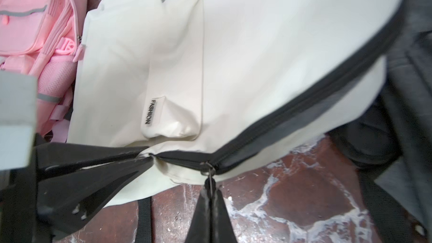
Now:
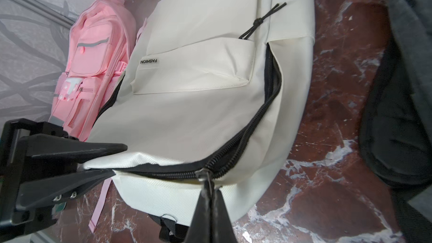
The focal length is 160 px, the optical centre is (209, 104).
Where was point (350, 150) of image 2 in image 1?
[324, 136]
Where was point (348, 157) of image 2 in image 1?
[321, 142]
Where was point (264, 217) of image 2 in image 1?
[240, 211]
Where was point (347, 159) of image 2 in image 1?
[321, 144]
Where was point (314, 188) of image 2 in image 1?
[291, 176]
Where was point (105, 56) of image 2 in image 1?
[40, 28]
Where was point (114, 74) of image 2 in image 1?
[55, 52]
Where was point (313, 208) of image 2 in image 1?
[290, 196]
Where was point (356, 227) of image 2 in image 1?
[329, 211]
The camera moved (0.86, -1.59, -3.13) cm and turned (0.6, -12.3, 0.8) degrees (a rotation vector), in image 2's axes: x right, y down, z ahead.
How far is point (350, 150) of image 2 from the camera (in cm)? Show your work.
In image 1: (324, 136)
Lens distortion: small
Without the rotation = (324, 136) rotated by (-0.6, 12.3, -0.8) degrees = (388, 143)
Parallax in x = 388 - 350 = 38 px
Pixels from centre = 388 - 209 = 179 px
Depth = (focal length · move right - pixels from centre · move ahead) / parallax = (160 · 0.86 - 179 · (-3.13)) / 38 = (137.6 - (-560.27)) / 38 = 697.87 / 38 = 18.4 cm
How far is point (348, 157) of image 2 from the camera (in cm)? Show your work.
In image 1: (321, 142)
Lens distortion: small
Without the rotation = (321, 142) rotated by (-0.6, 12.3, -0.8) degrees = (384, 150)
Parallax in x = 384 - 348 = 36 px
Pixels from centre = 384 - 209 = 175 px
Depth = (focal length · move right - pixels from centre · move ahead) / parallax = (160 · 0.86 - 175 · (-3.13)) / 36 = (137.6 - (-547.75)) / 36 = 685.35 / 36 = 19.0 cm
